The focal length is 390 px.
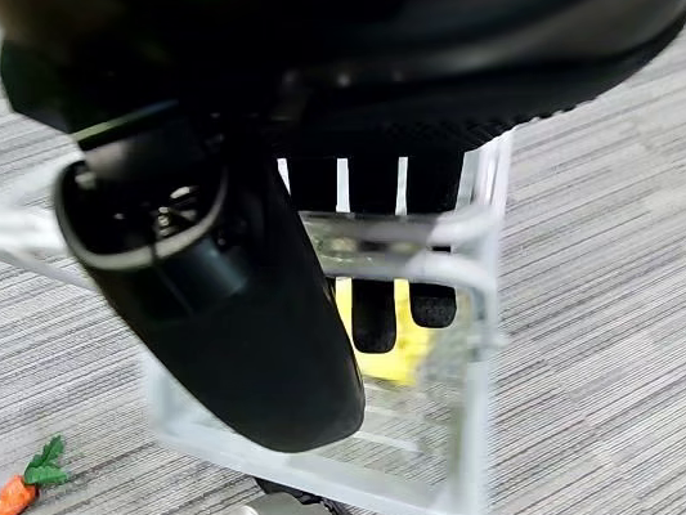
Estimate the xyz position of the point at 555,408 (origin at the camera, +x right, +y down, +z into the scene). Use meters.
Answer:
(0.351, 0.250, 0.624)

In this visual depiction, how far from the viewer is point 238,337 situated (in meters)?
0.068

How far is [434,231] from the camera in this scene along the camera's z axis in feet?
0.362

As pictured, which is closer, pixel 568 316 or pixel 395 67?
pixel 395 67

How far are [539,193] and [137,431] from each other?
893mm

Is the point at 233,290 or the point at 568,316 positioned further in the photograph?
the point at 568,316

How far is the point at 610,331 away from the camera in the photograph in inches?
27.03

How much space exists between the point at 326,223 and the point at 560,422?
67.5 cm

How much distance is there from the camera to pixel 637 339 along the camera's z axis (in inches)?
26.77

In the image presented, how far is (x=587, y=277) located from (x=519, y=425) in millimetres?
323

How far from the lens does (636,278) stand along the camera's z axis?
0.737 metres

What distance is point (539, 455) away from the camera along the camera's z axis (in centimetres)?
59.2

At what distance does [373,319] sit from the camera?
0.133m

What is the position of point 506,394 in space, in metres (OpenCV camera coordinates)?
(0.274, 0.230, 0.635)

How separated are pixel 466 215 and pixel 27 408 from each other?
805 mm

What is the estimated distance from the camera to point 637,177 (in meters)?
0.857

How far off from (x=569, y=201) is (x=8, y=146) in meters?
1.260

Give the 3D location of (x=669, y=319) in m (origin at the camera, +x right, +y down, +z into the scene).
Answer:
(0.597, 0.114, 0.697)

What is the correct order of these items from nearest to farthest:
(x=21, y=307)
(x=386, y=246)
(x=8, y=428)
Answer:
(x=386, y=246), (x=8, y=428), (x=21, y=307)

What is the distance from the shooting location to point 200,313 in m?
0.062

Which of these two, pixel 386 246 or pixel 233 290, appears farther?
pixel 386 246

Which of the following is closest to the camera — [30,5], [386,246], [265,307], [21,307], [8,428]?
[30,5]

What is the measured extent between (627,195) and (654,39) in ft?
3.184
